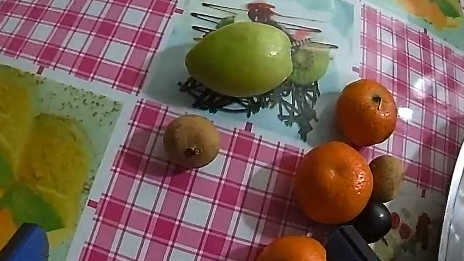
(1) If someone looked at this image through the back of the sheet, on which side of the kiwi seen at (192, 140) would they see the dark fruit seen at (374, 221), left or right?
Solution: left
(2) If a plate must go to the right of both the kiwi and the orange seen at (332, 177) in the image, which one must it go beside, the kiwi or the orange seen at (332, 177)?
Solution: the orange
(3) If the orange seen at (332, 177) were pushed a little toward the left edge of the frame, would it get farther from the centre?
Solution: no
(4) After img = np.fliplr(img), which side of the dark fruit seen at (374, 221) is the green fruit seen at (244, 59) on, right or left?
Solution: right
